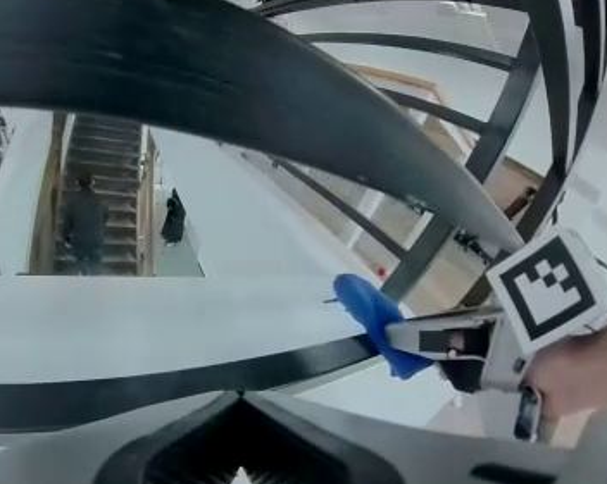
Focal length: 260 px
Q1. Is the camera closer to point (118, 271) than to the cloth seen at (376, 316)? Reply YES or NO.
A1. NO

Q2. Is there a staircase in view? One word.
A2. Yes

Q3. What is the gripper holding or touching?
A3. It is holding a blue item that looks like a cloth.

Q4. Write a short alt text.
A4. A hand-held gripper with a blue cloth-like item beside dark curved railings, with a person near a staircase in the background.

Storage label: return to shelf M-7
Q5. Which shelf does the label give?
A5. The label gives shelf M-7.

